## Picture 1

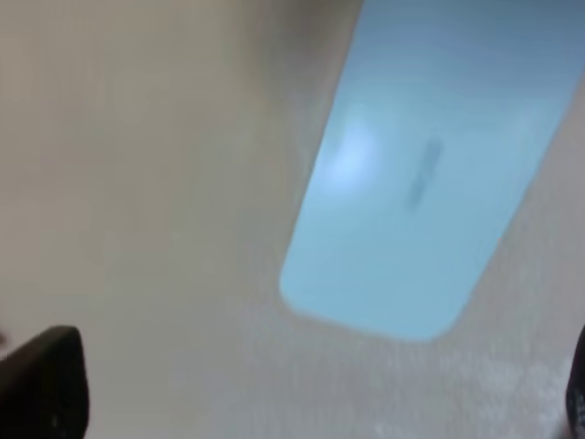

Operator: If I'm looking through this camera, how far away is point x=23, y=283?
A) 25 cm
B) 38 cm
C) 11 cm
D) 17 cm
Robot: A)
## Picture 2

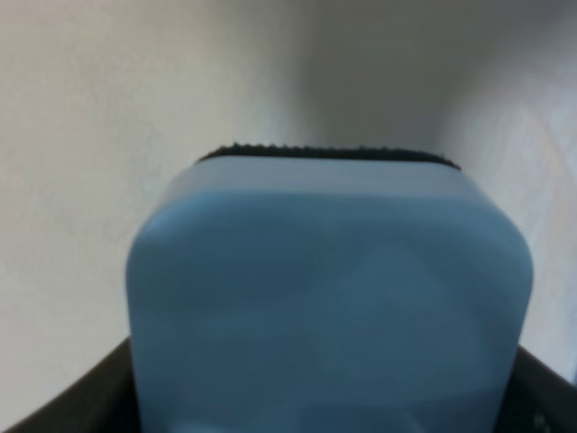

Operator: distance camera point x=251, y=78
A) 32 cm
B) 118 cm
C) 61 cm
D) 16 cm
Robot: D)
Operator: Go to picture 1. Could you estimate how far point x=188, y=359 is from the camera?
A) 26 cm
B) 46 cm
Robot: A)
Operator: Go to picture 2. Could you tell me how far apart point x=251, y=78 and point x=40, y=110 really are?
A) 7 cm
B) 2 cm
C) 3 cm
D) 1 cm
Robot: A)
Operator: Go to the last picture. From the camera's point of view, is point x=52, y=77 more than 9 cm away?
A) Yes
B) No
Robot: A)
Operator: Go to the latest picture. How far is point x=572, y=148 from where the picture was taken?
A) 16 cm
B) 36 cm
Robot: A)
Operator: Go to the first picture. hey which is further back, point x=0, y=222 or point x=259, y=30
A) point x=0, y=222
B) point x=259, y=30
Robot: A)
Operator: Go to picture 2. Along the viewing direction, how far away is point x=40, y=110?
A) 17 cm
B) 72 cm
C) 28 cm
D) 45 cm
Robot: A)
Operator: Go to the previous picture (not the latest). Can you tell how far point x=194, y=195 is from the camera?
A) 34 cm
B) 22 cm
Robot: B)
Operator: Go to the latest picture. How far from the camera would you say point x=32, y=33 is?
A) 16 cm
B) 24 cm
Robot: A)
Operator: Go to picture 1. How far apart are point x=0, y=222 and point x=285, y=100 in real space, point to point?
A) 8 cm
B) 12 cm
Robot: B)
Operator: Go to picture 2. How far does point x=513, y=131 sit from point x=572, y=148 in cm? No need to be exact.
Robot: 2 cm
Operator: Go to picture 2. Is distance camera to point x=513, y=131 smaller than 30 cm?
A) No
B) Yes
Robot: B)
